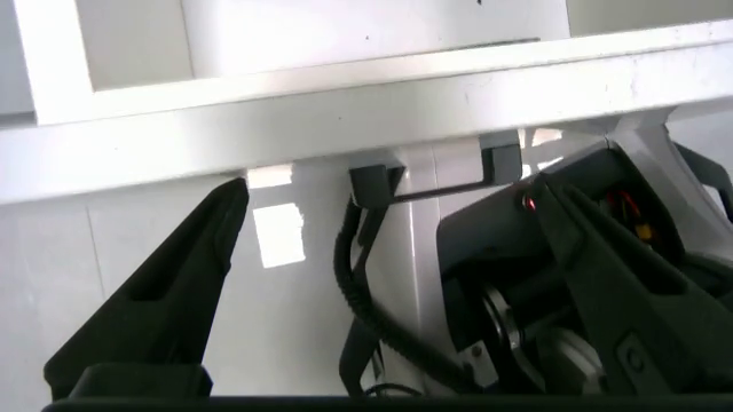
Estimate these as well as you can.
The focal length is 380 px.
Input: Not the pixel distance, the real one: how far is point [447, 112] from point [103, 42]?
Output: 0.138 m.
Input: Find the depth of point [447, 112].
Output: 0.151 m.
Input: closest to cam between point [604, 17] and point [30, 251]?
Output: Point [604, 17].
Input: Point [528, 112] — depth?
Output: 0.155 m.
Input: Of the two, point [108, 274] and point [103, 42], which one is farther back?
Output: Point [108, 274].
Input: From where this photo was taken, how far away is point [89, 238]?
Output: 0.554 m.
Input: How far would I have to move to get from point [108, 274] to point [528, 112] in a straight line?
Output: 0.628 m.
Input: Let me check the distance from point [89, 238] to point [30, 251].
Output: 0.087 m.
